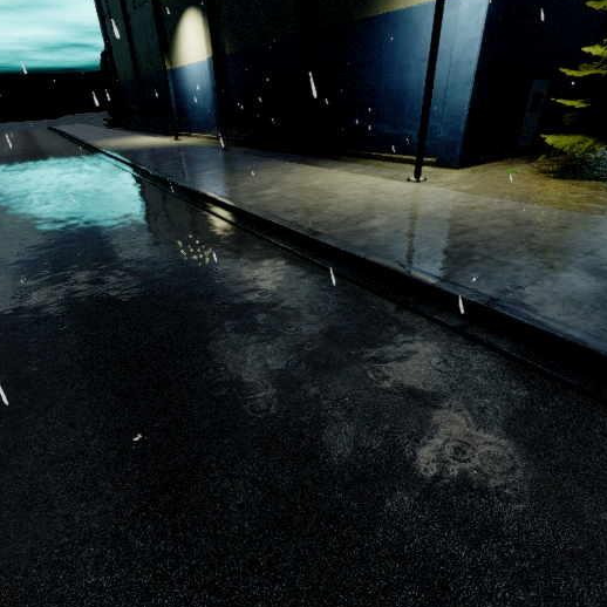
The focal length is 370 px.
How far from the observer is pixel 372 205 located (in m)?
9.63

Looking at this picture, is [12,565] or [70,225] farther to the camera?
[70,225]

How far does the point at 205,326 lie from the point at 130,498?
263cm

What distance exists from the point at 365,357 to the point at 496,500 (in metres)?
1.96

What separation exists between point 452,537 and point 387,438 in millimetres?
925

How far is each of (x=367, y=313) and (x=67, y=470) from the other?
3.98 metres

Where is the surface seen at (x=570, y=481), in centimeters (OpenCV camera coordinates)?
(208, 140, 301)

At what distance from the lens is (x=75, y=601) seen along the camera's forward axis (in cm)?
220

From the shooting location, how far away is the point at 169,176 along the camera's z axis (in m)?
14.4

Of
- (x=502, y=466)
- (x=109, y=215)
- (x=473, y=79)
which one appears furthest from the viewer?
(x=473, y=79)

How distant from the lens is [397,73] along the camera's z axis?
15953mm

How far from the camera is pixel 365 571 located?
2395 mm

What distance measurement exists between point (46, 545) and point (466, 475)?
3235 millimetres

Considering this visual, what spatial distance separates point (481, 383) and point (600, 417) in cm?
101

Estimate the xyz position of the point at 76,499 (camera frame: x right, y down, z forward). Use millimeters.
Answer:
(-1822, 1577, 2820)

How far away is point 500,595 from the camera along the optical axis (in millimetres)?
2286

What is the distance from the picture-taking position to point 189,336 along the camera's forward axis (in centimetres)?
492

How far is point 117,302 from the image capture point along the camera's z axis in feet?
19.1

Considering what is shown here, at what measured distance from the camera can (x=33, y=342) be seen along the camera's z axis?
484 centimetres

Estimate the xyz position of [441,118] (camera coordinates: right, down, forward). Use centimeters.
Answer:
(518, -697, 1501)

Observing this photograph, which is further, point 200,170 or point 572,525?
point 200,170

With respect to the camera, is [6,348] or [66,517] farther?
[6,348]

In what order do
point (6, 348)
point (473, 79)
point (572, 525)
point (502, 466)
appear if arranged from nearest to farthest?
1. point (572, 525)
2. point (502, 466)
3. point (6, 348)
4. point (473, 79)
